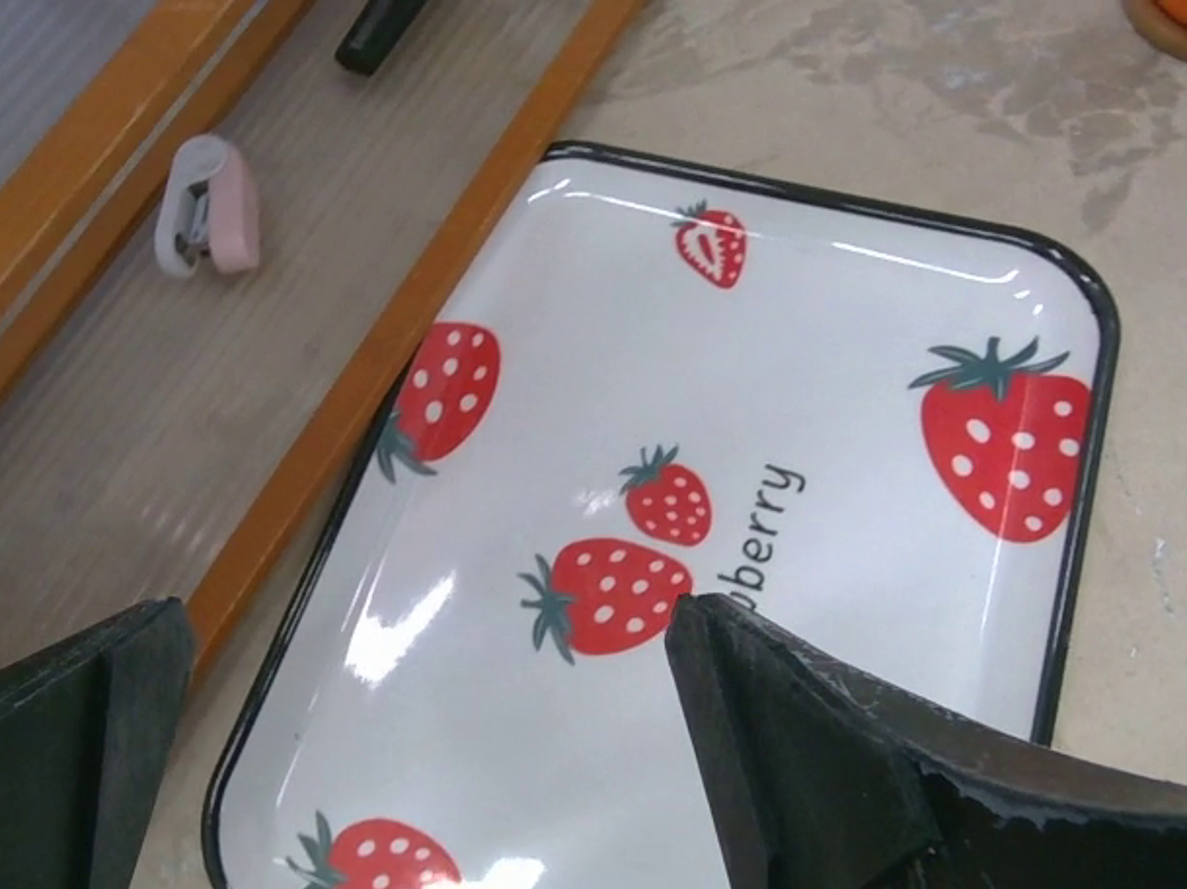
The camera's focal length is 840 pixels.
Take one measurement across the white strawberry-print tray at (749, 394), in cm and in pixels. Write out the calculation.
Actual span ≈ 26.7 cm
Edge pixels: (334, 521), (1058, 666)
Apparent span = √((1058 - 334)² + (666 - 521)²) = 738 px
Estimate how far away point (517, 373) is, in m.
0.364
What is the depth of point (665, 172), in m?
0.376
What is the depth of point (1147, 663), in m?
0.289
